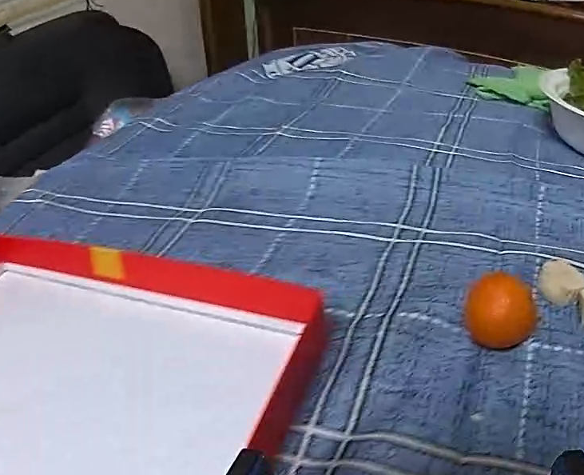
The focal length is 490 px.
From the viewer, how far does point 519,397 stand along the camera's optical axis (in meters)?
0.181

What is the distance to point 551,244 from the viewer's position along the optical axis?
0.268 metres

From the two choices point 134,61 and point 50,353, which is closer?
point 50,353

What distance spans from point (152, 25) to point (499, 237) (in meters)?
1.464

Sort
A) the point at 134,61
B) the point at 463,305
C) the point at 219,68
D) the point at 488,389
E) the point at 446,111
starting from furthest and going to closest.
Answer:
1. the point at 219,68
2. the point at 134,61
3. the point at 446,111
4. the point at 463,305
5. the point at 488,389

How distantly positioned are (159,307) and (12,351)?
94mm

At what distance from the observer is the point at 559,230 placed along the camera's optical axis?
282 mm

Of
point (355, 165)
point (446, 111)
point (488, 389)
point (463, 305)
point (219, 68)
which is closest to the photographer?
point (488, 389)

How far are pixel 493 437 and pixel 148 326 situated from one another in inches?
6.86

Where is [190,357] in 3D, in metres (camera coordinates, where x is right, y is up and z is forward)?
(-0.049, -0.054, 0.223)

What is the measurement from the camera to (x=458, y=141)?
1.306 feet

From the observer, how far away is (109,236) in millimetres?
334

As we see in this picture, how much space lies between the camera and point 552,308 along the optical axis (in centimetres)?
22.2

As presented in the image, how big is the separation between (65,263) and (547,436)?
0.916 feet

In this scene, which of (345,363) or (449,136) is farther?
(449,136)

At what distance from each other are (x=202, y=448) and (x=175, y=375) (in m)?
0.043

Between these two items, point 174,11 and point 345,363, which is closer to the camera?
point 345,363

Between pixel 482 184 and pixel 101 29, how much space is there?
1171 millimetres

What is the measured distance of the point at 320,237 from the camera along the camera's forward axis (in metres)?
0.297

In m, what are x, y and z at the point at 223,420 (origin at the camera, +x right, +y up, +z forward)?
(-0.030, -0.073, 0.191)

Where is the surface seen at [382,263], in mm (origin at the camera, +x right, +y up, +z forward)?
(50, -14, 268)

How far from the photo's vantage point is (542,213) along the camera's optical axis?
0.293 metres

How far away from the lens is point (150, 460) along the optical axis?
17.8 cm
